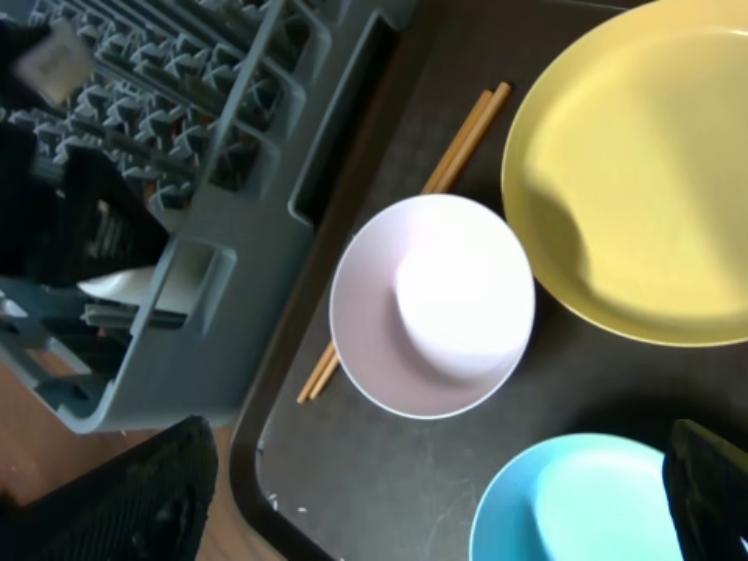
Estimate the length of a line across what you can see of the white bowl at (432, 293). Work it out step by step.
Physical span ≈ 11.9 cm
Opposite edges: (432, 195), (432, 418)
Apparent span = 418 − 195 = 223 px
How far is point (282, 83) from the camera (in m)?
0.307
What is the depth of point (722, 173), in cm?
26.1
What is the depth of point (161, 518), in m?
0.079
